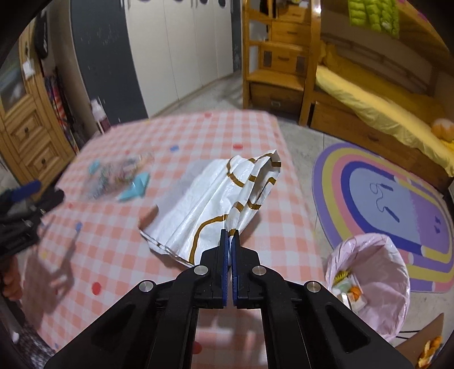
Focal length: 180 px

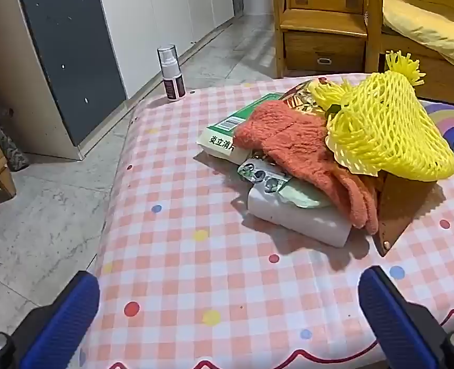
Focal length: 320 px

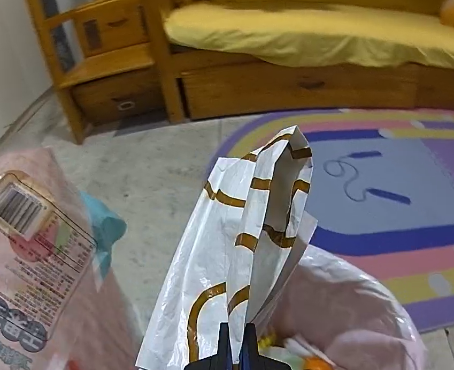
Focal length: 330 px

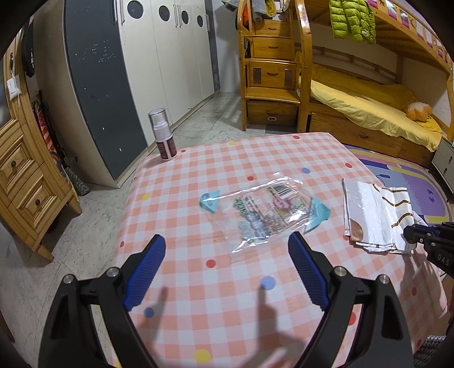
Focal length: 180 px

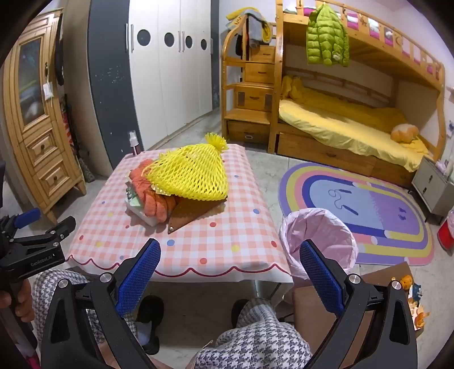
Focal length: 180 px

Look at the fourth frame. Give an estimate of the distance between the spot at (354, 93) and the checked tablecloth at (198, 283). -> About 1938 mm.
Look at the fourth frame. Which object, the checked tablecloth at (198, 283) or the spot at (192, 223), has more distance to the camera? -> The more distant is the spot at (192, 223).
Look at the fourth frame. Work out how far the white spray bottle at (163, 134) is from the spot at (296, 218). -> Roughly 250 mm.
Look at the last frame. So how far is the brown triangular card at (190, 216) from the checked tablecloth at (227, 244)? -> Estimated: 94 mm.
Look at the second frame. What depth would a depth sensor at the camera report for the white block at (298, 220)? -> I'd say 288 mm.
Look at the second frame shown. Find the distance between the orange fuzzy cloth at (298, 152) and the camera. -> Its depth is about 304 mm.
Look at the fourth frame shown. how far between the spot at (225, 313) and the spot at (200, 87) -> Roughly 2086 mm.
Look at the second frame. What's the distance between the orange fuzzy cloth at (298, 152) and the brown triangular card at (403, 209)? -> Somewhere around 122 mm.
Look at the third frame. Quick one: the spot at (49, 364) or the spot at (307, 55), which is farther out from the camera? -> The spot at (307, 55) is more distant.
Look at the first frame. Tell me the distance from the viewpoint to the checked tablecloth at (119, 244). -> Approximately 157 mm.
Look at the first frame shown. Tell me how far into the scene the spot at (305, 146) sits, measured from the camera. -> Somewhere near 944 mm.
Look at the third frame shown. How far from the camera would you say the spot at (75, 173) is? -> Roughly 1153 mm from the viewpoint.
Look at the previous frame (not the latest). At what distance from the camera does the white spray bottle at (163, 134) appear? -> I'd estimate 282 mm.
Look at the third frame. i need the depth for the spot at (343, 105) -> Estimated at 1231 mm.
